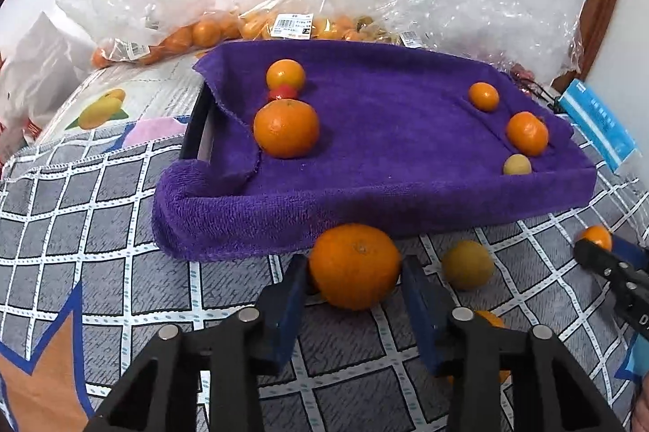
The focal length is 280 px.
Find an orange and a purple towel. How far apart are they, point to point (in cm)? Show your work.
Orange: at (355, 261), depth ≈ 10.7 cm
Purple towel: at (405, 158), depth ≈ 19.5 cm
Difference in the image plane ≈ 6.3 cm
Depth difference = 19.5 − 10.7 = 8.8 cm
Straight-line distance = √(difference in the image plane² + depth difference²) = √(6.3² + 8.8²) = 10.8 cm
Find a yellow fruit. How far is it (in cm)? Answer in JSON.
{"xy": [467, 264], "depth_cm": 12.7}
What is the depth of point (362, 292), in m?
0.107
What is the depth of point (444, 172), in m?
0.192
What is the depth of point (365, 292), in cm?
10.8
